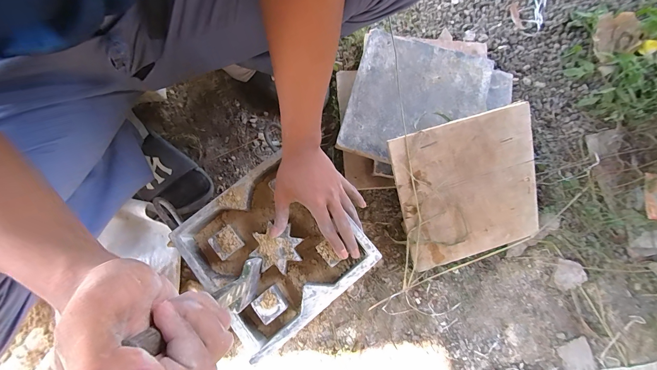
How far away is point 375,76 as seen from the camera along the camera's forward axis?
21.86 inches

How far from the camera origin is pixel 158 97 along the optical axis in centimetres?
58.6

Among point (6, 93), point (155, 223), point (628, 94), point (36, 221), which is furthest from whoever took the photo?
point (628, 94)

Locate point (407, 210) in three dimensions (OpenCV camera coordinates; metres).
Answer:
(0.138, 0.045, 0.511)

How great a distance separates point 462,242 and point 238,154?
0.47 meters

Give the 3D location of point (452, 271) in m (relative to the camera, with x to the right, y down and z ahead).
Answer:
(0.237, 0.164, 0.557)

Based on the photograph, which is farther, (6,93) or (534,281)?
(534,281)

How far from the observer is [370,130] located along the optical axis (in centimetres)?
53.5

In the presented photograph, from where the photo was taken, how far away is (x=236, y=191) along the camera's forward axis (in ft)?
1.47

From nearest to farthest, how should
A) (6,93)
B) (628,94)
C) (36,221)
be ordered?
(36,221) → (6,93) → (628,94)

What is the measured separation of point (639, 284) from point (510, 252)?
23.5 cm

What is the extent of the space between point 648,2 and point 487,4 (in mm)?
316

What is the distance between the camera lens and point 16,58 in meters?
0.32

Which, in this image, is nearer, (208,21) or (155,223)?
(208,21)

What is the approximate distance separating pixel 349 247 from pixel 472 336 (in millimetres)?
317

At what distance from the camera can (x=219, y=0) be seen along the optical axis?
346 mm

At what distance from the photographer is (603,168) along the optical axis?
0.57 metres

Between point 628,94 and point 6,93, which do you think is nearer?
point 6,93

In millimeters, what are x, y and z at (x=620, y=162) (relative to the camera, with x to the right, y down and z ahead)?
(549, -43, 550)

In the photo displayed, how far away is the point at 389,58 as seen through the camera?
56.0 centimetres

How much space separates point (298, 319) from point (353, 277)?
3.79 inches

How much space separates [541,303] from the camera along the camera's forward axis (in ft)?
1.78

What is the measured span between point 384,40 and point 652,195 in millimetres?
580
